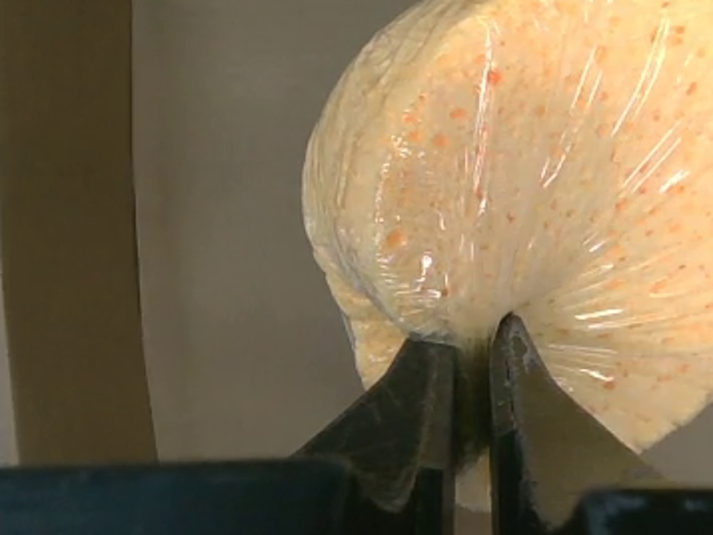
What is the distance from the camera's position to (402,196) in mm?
121

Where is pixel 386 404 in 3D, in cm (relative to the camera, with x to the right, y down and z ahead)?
(0.4, 1.7, 9.9)

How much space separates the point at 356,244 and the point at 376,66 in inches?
1.26

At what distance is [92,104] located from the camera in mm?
235

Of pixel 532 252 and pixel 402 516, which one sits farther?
pixel 532 252

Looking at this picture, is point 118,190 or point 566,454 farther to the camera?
point 118,190

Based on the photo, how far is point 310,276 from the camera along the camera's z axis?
0.247 meters

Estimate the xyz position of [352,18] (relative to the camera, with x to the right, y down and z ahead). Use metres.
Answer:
(-0.001, -0.074, 0.233)

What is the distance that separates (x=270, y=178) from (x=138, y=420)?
0.285 feet

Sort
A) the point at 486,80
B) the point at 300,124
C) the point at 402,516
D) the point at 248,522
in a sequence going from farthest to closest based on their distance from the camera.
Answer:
the point at 300,124
the point at 486,80
the point at 402,516
the point at 248,522

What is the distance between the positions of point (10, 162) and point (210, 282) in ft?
0.233

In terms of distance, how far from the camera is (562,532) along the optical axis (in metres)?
0.044

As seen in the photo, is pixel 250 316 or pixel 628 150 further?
pixel 250 316

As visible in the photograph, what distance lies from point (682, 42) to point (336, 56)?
0.129 m

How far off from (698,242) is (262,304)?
0.150 meters

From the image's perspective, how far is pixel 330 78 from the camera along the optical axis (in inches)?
9.36

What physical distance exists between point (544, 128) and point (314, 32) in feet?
0.428

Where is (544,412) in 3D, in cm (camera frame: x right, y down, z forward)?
(2.3, 1.8, 9.4)

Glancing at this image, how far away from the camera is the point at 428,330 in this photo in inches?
4.94

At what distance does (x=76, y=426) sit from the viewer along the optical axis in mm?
232

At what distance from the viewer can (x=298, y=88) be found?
241 mm

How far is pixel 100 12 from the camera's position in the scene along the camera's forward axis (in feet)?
0.771

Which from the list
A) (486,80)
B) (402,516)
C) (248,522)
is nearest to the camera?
(248,522)
